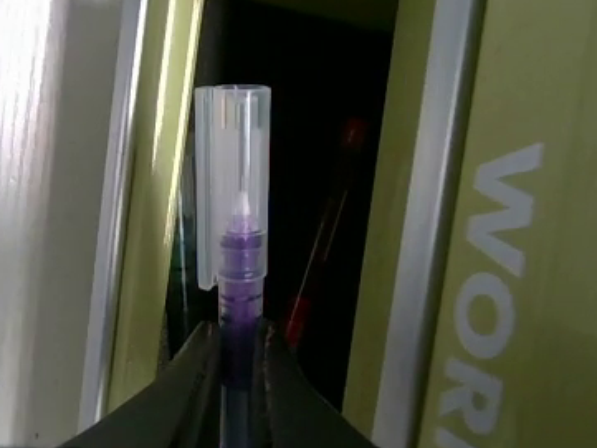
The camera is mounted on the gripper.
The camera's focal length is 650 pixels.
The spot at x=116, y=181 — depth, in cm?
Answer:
Roughly 17.8 cm from the viewpoint.
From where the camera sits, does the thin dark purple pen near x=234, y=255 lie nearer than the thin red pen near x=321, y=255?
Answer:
yep
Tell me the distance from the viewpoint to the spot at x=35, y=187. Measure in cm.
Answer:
It's roughly 23.9 cm from the lens.
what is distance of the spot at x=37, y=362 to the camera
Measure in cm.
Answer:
It's about 24.7 cm away.
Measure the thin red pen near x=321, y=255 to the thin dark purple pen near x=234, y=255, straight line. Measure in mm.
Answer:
About 120 mm.
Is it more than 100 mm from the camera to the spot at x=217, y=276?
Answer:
yep
